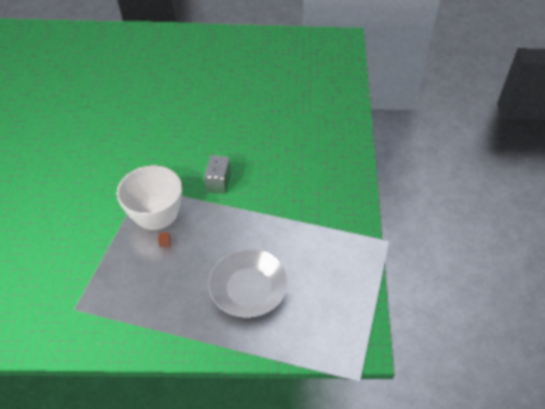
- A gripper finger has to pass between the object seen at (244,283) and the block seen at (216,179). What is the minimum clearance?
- 176 mm
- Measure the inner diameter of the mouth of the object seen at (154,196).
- 127 mm
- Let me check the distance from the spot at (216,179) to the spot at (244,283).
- 256 mm
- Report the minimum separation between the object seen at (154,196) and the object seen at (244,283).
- 148 mm
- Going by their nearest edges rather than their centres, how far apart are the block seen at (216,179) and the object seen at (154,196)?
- 59 mm
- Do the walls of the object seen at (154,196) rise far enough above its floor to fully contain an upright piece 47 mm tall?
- yes
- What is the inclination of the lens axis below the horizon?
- 51 deg
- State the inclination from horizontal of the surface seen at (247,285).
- 0 deg
